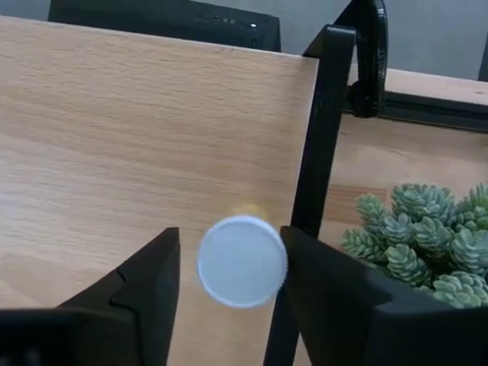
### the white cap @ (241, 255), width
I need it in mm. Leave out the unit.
24

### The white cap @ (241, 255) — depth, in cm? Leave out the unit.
8.9

